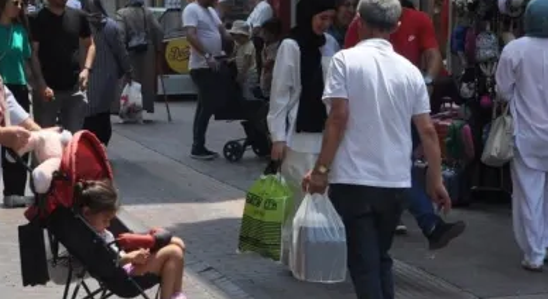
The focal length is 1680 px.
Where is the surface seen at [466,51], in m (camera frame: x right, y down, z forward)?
(1.48, -0.76, 13.05)

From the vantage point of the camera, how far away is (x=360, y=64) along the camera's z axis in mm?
7723

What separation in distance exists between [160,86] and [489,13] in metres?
10.9

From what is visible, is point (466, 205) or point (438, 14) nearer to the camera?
point (466, 205)

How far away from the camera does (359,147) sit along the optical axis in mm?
7703

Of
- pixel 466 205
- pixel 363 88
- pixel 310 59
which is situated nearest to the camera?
pixel 363 88

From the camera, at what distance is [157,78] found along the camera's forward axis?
74.8 feet

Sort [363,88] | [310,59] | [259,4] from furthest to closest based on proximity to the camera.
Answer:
[259,4] → [310,59] → [363,88]

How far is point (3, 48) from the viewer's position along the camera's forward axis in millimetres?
12660

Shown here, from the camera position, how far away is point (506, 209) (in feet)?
41.9

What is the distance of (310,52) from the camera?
9.86 meters

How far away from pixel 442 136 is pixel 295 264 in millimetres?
4139

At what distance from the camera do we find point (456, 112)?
1278 centimetres

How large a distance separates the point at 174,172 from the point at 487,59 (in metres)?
4.06

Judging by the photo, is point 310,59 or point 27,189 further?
point 27,189

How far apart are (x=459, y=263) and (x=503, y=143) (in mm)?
1315

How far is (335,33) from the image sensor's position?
10.6 meters

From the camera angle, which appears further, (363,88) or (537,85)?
(537,85)

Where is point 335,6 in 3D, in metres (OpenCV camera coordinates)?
(0.37, -0.86, 10.11)

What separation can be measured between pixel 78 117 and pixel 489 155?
11.9 ft

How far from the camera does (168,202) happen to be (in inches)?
538

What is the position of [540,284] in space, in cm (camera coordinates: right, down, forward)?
(157, 80, 1003)

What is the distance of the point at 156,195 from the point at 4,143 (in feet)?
21.7
